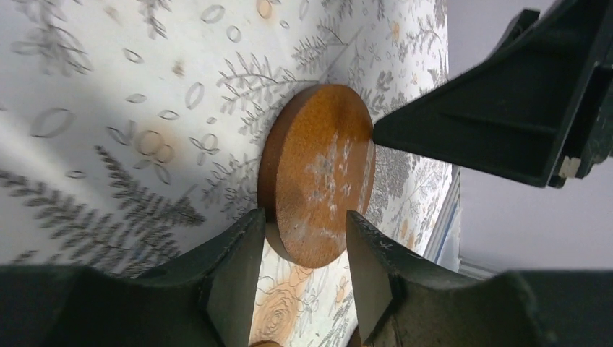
**Question:** Is the surface at (42, 261) set back farther from the camera than the surface at (463, 210)? True or false?
**Answer:** False

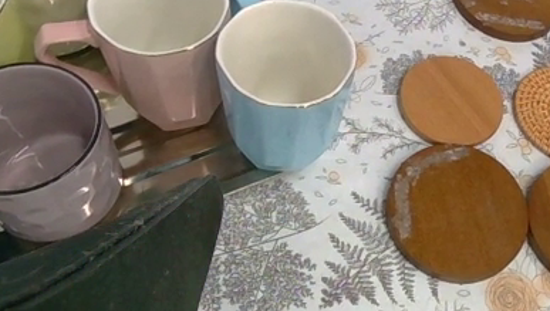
**Question:** Is the surface at (76, 247) set back farther from the camera than the surface at (272, 237)? True or false?
**Answer:** False

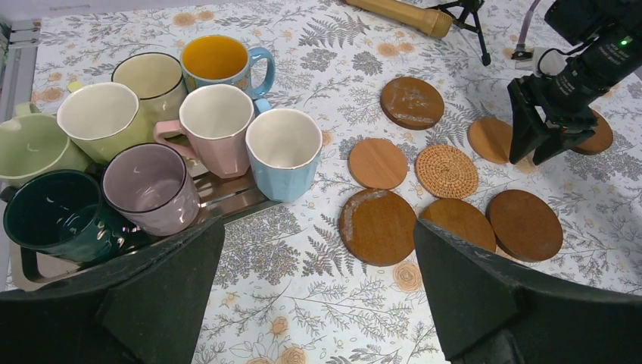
**Question:** Is the surface at (365, 117) set back farther from the camera than the surface at (225, 299)? True or false?
**Answer:** True

